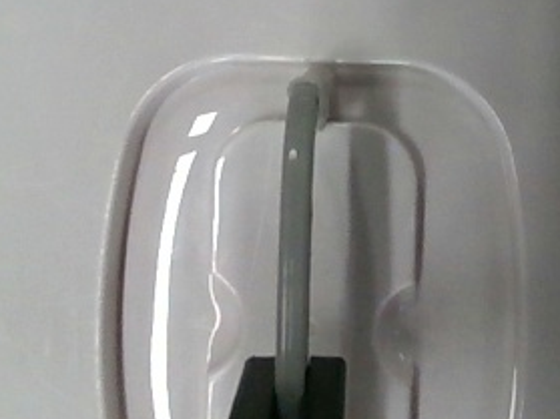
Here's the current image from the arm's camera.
If I'm looking through this camera, how far away is the point at [239, 343]? In centimeters, please. 18.5cm
Compute the depth of the handle located at [294, 205] in camera coordinates. In centimeters, please. 16.2cm
Need depth of the lid located at [15, 23] from the camera. In centimeters, please. 18.4cm
Based on this photo, what's the distance between the lid located at [15, 23] and the point at [239, 343]? In centimeters, please. 9.2cm
distance from the handle located at [294, 205] to the point at [67, 411]? In centimeters, please. 7.8cm
Depth to the point at [207, 251], please. In centimeters, please. 18.4cm
What is the depth value of the point at [330, 313]? In centimeters, please. 17.9cm
